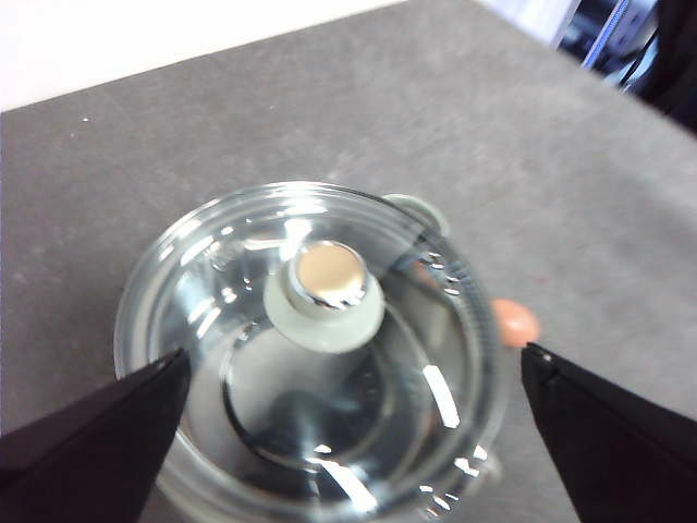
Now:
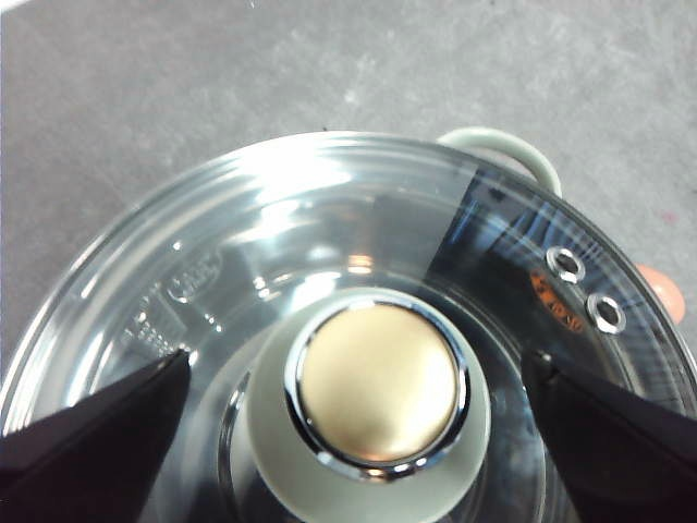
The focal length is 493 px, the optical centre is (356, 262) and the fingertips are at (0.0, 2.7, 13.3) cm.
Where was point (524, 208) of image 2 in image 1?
[415, 233]
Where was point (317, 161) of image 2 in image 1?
[305, 198]
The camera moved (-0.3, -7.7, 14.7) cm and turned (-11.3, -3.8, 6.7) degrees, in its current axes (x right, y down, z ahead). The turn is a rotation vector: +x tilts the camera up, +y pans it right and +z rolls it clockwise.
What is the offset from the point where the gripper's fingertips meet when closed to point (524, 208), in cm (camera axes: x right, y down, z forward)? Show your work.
Same point in image 1: (415, 233)
Lens distortion: small
Without the rotation = (415, 233) rotated by (11.3, 3.8, -6.7) degrees = (441, 123)
Disparity in y = 123 - 208 = -85 px
Pixels from centre = 123 - 262 = -139 px
Depth = (focal length * move down - pixels from centre * move ahead) / disparity = (493 * (-7.7) - (-139) * 14.7) / (-85) = (-3796.1 - (-2043.3)) / (-85) = -1752.8 / (-85) = 20.6 cm
Right of the camera = (x - centre x) * depth / focal length = (524 - 356) * 20.6 / 493 = 7.0 cm
Down from the camera = (y - centre y) * depth / focal length = (208 - 262) * 20.6 / 493 = -2.3 cm
From the fingertips = (right, down, depth) - fingertips = (7.0, -2.3, 20.6) - (0.0, 2.7, 13.3) = (7.0, -5.0, 7.3) cm
Between the fingers? no
